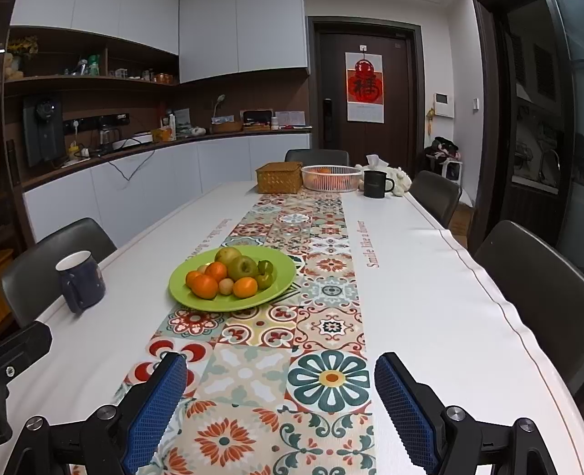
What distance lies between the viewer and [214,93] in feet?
7.206

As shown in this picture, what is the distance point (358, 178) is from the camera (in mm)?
1123

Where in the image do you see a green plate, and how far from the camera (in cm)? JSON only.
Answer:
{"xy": [281, 277], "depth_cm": 46.0}

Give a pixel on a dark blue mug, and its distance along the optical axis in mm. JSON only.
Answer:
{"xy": [79, 281], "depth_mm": 382}

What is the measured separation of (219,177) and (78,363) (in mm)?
2052

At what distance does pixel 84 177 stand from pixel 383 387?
1.357 meters

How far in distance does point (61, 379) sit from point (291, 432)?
0.316m

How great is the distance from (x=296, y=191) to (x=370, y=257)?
591 mm

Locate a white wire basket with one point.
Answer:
[331,177]

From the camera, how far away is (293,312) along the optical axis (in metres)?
0.399

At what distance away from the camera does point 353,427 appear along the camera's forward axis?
0.722ft

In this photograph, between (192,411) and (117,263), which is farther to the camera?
(117,263)

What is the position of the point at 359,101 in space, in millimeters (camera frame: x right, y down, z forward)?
(606, -1239, 2283)

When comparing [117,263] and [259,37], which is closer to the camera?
[117,263]

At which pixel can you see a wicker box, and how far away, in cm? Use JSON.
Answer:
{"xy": [279, 177], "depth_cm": 106.8}

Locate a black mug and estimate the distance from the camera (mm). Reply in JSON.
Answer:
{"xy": [376, 183], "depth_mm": 1004}

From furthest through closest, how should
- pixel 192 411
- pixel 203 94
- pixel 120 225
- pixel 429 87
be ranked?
pixel 203 94
pixel 429 87
pixel 120 225
pixel 192 411

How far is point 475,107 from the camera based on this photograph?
1605 mm

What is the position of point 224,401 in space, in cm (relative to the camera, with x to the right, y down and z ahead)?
(-7.0, 17.0, 25.1)

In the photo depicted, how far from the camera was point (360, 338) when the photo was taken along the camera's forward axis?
34.2cm

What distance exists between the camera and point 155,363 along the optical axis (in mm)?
298

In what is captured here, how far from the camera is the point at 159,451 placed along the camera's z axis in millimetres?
186
